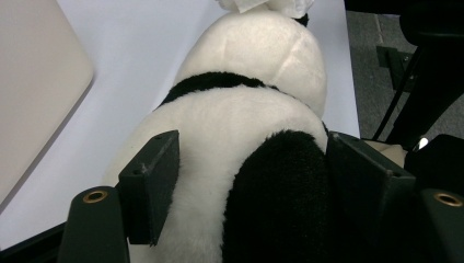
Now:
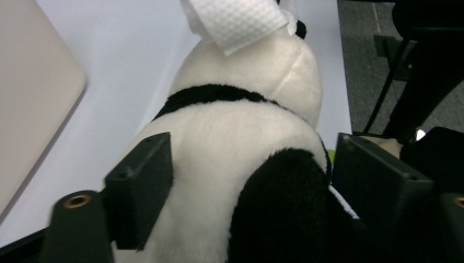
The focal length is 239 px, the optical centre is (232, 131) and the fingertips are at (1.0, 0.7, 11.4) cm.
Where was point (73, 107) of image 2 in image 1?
[79, 100]
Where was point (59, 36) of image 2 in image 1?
[72, 27]
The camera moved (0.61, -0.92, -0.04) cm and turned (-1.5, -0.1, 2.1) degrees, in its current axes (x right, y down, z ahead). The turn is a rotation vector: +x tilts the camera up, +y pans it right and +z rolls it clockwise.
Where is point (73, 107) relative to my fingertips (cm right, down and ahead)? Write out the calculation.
Match in image 1: (79, 100)
Lens distortion: small
Without the rotation = (79, 100) rotated by (1.5, 0.1, -2.1) degrees = (78, 99)
Shift in y = 99 − 107 = -8 px, too small to triangulate
Depth by eye ≈ 28.2 cm
Right of the camera = (x − centre x) × depth ÷ focal length = (73 − 232) × 28.2 ÷ 239 = -18.8 cm
Down from the camera = (y − centre y) × depth ÷ focal length = (107 − 131) × 28.2 ÷ 239 = -2.8 cm
Offset = (right, down, depth) − fingertips = (-18.8, -2.8, 28.2) − (1.0, 0.7, 11.4) = (-19.8, -3.5, 16.8) cm
Between the fingers? no
